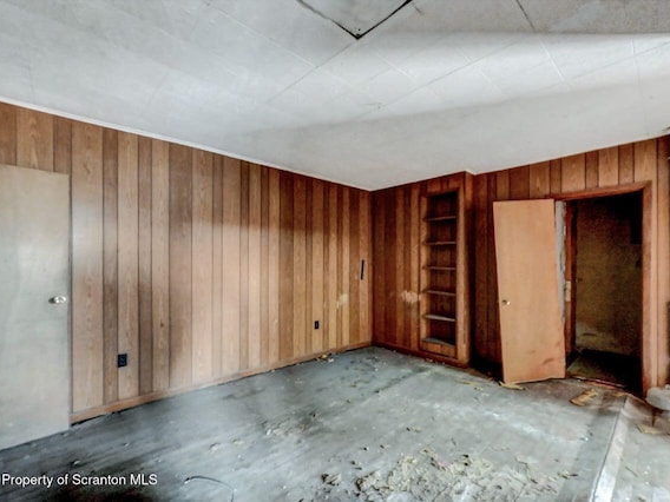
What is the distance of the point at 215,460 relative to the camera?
206 centimetres

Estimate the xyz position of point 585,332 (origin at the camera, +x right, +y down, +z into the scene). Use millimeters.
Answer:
(3703, 1212, 4778)

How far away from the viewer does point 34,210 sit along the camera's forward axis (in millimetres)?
2322

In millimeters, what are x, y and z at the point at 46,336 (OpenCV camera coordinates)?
(-2120, 628, 2327)

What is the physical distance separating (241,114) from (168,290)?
5.72 feet

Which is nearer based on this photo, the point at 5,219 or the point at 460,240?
the point at 5,219

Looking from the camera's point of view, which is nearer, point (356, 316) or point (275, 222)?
point (275, 222)

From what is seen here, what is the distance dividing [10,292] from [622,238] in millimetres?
6754

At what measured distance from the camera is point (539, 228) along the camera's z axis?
353 centimetres

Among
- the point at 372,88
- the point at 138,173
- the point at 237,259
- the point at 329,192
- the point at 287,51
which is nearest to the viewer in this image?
the point at 287,51

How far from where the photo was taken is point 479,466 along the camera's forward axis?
203 cm

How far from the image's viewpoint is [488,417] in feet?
8.73

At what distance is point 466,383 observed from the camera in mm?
3388

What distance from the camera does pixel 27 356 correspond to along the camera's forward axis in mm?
2248

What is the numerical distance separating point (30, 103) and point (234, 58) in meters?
1.77

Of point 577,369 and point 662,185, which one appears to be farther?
point 577,369

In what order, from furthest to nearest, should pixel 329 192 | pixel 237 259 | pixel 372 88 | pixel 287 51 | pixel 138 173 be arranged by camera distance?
pixel 329 192 > pixel 237 259 > pixel 138 173 > pixel 372 88 > pixel 287 51

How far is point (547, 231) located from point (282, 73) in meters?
3.20

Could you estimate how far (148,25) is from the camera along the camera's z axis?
4.88 feet

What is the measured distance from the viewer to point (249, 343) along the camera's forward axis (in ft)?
11.8

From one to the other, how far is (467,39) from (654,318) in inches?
124

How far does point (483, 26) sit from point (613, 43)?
0.72 m

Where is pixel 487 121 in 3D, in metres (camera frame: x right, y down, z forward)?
(1.23, -1.04, 2.59)
